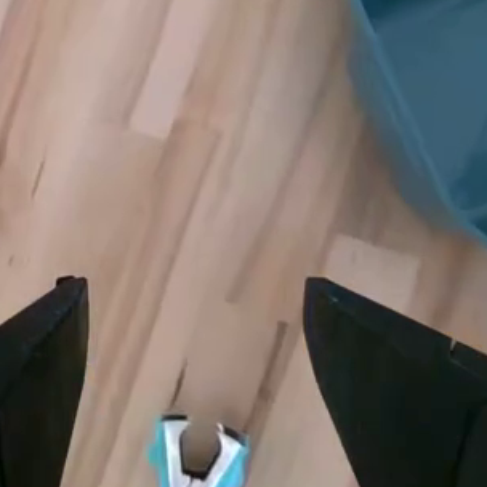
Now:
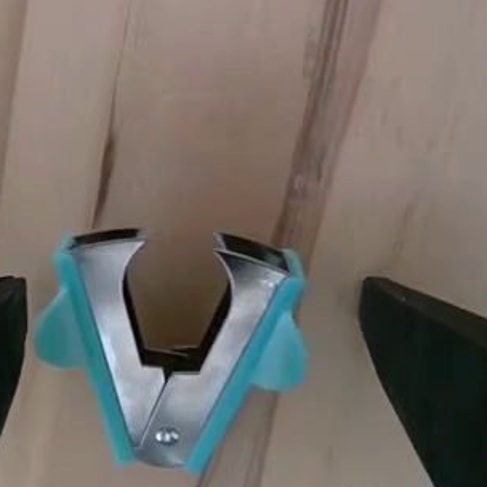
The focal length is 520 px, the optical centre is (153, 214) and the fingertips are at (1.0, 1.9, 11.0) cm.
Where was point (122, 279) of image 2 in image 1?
[179, 436]
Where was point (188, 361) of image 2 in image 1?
[201, 474]
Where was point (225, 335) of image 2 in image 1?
[216, 466]
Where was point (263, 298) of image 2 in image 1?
[232, 454]
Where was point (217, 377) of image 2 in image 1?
[211, 485]
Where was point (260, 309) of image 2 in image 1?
[231, 459]
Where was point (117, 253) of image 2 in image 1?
[179, 426]
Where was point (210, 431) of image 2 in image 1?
out of view
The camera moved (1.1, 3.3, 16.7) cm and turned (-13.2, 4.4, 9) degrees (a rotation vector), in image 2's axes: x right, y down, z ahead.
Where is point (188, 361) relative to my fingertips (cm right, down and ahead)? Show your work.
In image 1: (201, 474)
Lens distortion: small, but the parallax is too slight for a reliable depth
Estimated depth ~ 10.5 cm
Right of the camera = (x - centre x) * depth / focal length = (188 - 153) * 10.5 / 520 = 0.7 cm
Down from the camera = (y - centre y) * depth / focal length = (361 - 214) * 10.5 / 520 = 3.0 cm
Offset = (right, down, depth) - fingertips = (0.7, 3.0, 10.5) - (1.0, 1.9, 11.0) = (-0.3, 1.1, -0.5) cm
Between the fingers? yes
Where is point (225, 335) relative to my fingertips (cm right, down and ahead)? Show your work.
In image 1: (216, 466)
Lens distortion: small, but the parallax is too slight for a reliable depth
Estimated depth ~ 9.5 cm
Right of the camera = (x - centre x) * depth / focal length = (225 - 153) * 9.5 / 520 = 1.3 cm
Down from the camera = (y - centre y) * depth / focal length = (335 - 214) * 9.5 / 520 = 2.2 cm
Offset = (right, down, depth) - fingertips = (1.3, 2.2, 9.5) - (1.0, 1.9, 11.0) = (0.3, 0.3, -1.5) cm
Between the fingers? yes
